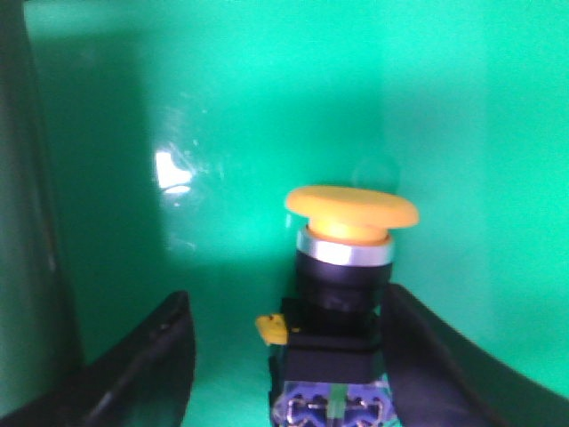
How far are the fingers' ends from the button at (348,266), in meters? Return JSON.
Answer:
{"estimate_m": 0.022}
